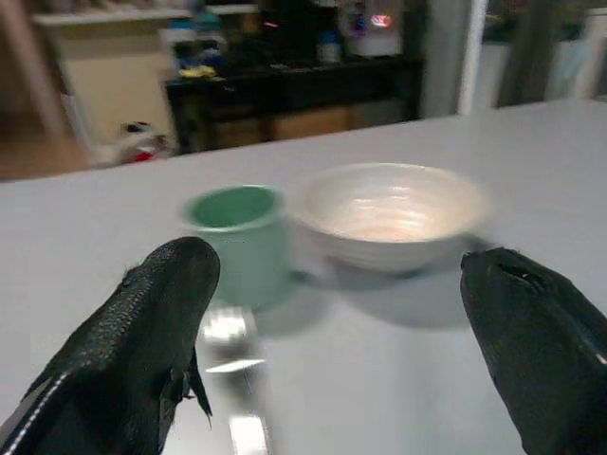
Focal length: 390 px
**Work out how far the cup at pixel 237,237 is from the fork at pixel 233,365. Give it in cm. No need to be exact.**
9 cm

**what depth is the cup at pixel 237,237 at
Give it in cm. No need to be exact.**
28 cm

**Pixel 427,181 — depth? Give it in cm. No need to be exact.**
39 cm

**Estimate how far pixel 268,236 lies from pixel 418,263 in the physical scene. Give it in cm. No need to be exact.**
13 cm

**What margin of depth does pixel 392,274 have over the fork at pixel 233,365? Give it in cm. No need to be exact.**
9 cm

